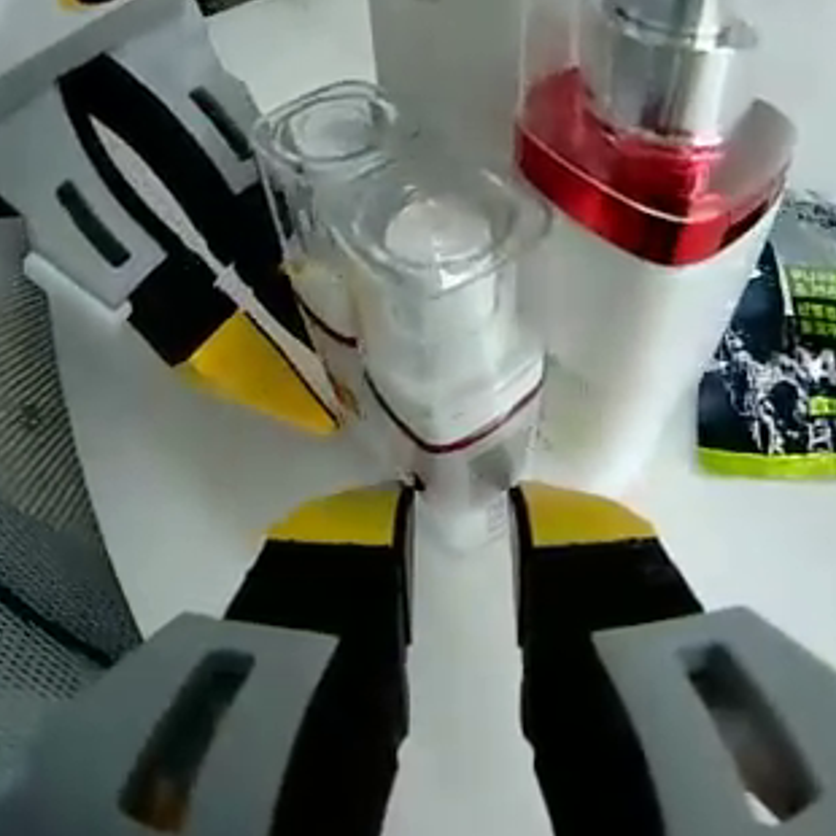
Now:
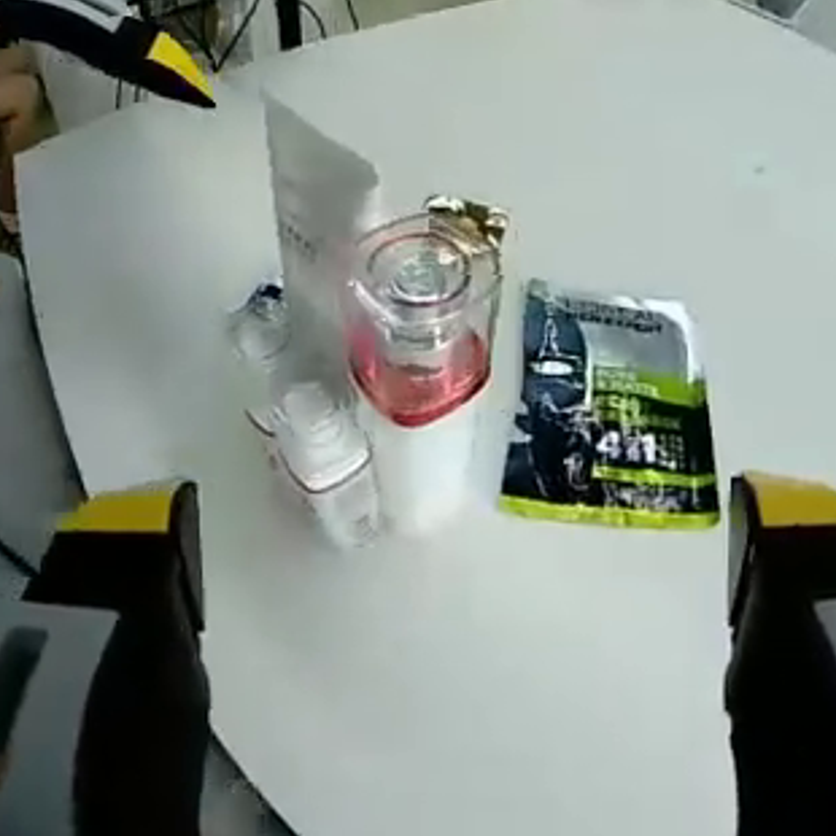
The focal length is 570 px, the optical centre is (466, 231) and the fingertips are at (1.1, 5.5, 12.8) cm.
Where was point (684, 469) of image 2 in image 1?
out of view
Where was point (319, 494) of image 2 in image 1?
[445, 454]
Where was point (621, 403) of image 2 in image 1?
[829, 312]
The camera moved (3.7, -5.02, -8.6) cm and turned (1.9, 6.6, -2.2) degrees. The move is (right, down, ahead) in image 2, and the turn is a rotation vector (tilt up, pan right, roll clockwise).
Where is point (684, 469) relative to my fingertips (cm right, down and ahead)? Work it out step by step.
Same point in image 1: out of view, so can't triangulate
Depth ≈ 26.8 cm
Right of the camera ≈ 11.6 cm
Down from the camera ≈ 12.7 cm
From the fingertips = (right, down, depth) - fingertips = (11.6, 12.7, 26.8) - (1.1, 5.5, 12.8) = (10.5, 7.2, 14.0) cm
Is that point where the fingertips would close? no
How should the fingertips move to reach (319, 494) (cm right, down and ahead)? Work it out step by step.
Same point in image 1: (445, 454)
Lens distortion: too large to triangulate
Depth ≈ 18.1 cm
Right of the camera ≈ -5.2 cm
Down from the camera ≈ 9.3 cm
From the fingertips = (right, down, depth) - fingertips = (-5.2, 9.3, 18.1) - (1.1, 5.5, 12.8) = (-6.3, 3.8, 5.3) cm
Is that point where the fingertips would close? no
